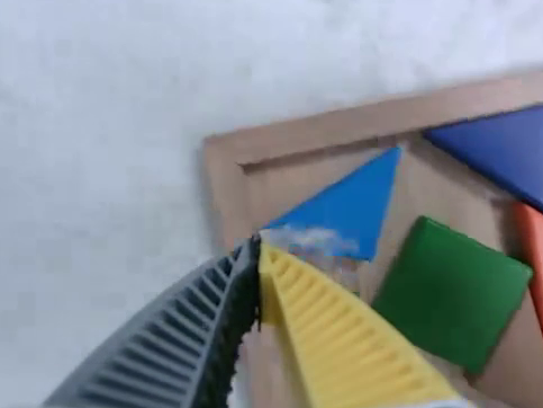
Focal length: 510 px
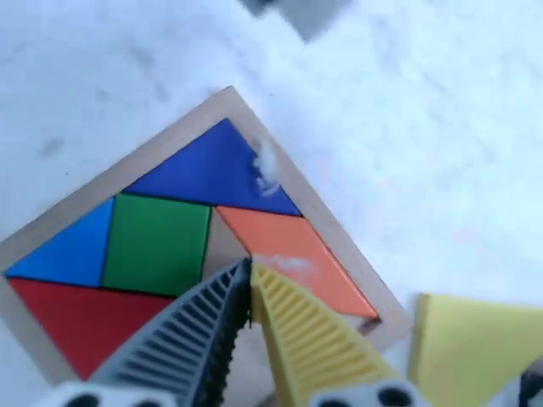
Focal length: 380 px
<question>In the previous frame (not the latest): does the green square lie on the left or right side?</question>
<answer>Right</answer>
